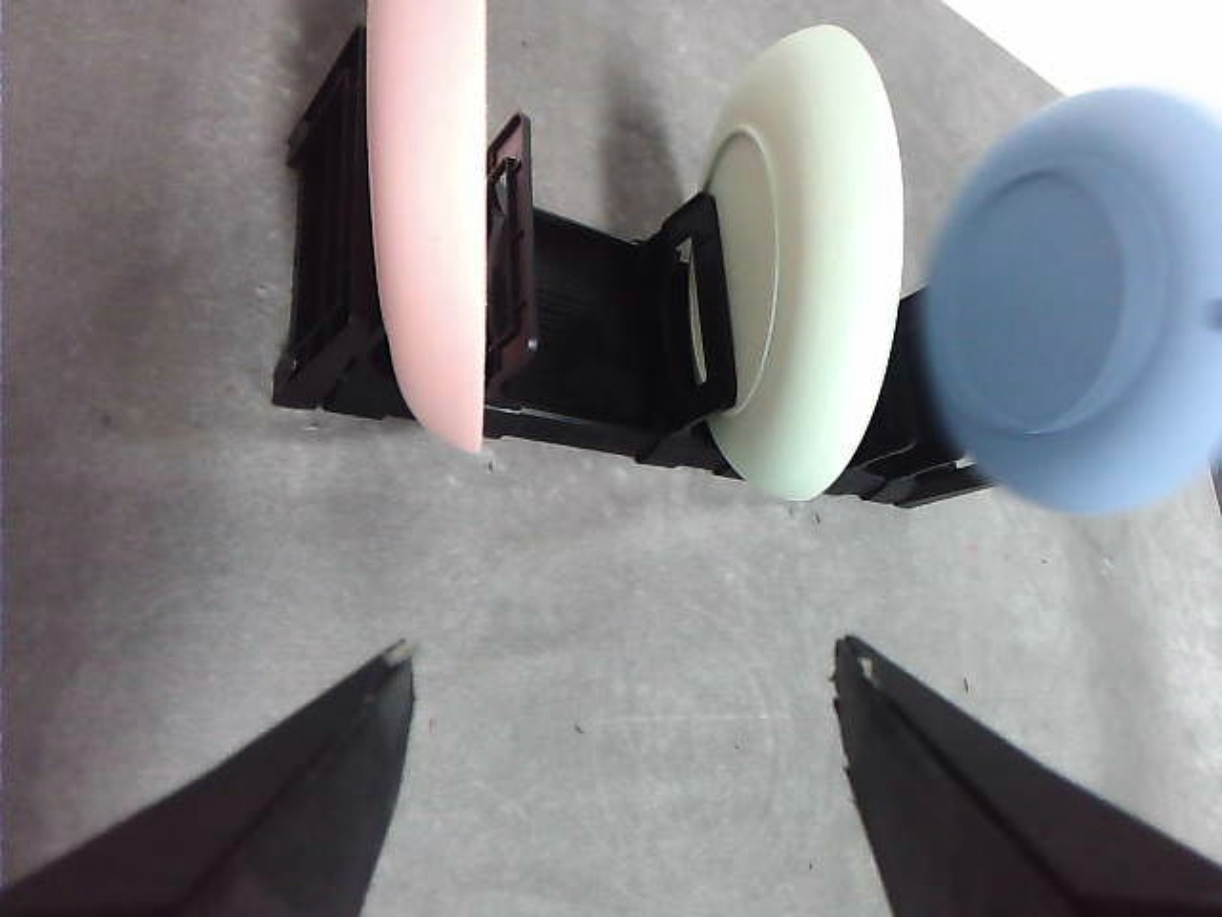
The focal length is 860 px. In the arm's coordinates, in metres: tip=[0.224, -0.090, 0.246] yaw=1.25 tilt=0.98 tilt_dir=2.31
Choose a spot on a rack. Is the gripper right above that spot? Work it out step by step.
Rack: pixel (575, 346)
Where the gripper would land: (232, 795)
Error right in the image ≈ 0.115 m
Error up in the image ≈ 0.208 m
Image right, in the arm's axes = (cos(yaw), sin(yaw)) = (cos(1.25), sin(1.25)) = (0.315, 0.949)
Image up, in the arm's axes = (-sin(yaw), cos(yaw)) = (-0.949, 0.315)
Move = error right × image right + error up × image up = 0.115 × (0.315, 0.949) + 0.208 × (-0.949, 0.315) = (-0.161, 0.175) m
New position = tip + move = (0.224, -0.090) + (-0.161, 0.175) = (0.063, 0.085) m
Distance to move = √((-0.161)² + 0.175²) = 0.238 m
Lined up (within 0.02 m)? 0.238 ≥ 0.02, so no
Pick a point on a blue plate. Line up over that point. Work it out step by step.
Blue plate: pixel (1081, 298)
Where the gripper would land: (232, 795)
Error right in the image ≈ 0.241 m
Error up in the image ≈ 0.180 m
Image right, in the arm's axes = (cos(yaw), sin(yaw)) = (cos(1.25), sin(1.25)) = (0.315, 0.949)
Image up, in the arm's axes = (-sin(yaw), cos(yaw)) = (-0.949, 0.315)
Move = error right × image right + error up × image up = 0.241 × (0.315, 0.949) + 0.180 × (-0.949, 0.315) = (-0.095, 0.285) m
New position = tip + move = (0.224, -0.090) + (-0.095, 0.285) = (0.129, 0.195) m
Distance to move = √((-0.095)² + 0.285²) = 0.300 m
Lined up already (within 0.02 m)? 0.300 ≥ 0.02, so no
